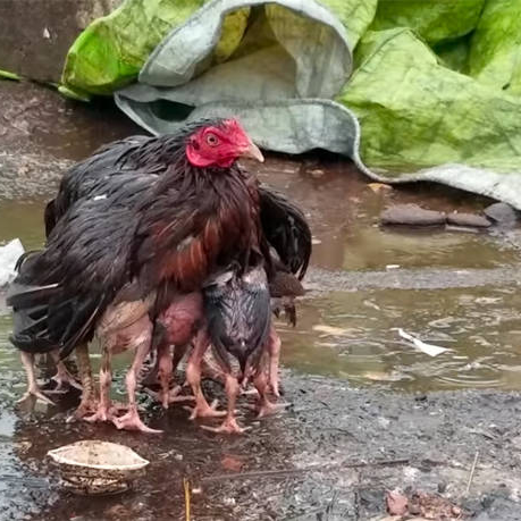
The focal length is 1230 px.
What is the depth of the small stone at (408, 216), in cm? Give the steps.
Edges: (379, 214), (446, 216)
Physical span ≈ 33.9 cm
Span in pixels = √((446 - 379)² + (216 - 214)²) = 67 px
Distance = focal length × physical span / span in pixels = 1230 × 33.9 / 67 = 622.3 cm
